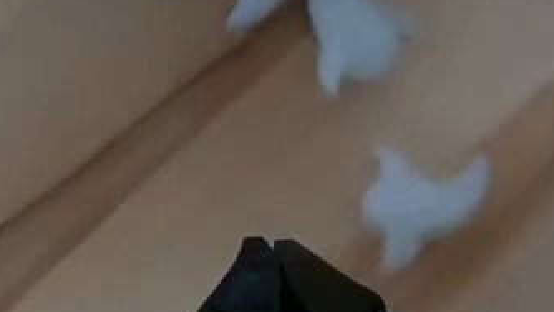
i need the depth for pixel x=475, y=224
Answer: 5.2in
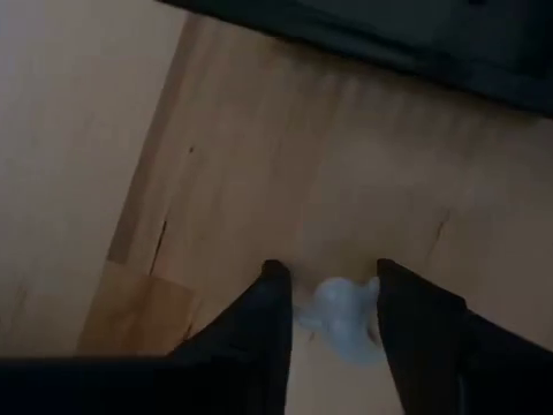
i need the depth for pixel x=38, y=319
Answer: 4.4in
